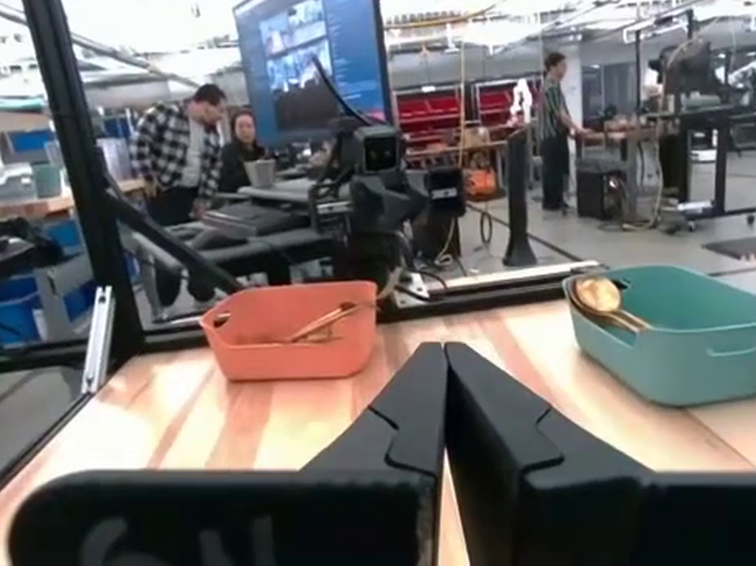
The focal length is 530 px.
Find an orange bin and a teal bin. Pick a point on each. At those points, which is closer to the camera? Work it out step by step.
Orange bin: pixel (254, 319), depth ≈ 73.7 cm
Teal bin: pixel (699, 360), depth ≈ 45.6 cm
Depths: 45.6 < 73.7
Closer: teal bin
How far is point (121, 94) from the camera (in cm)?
425.7
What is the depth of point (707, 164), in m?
4.962
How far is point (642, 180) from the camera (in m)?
4.704
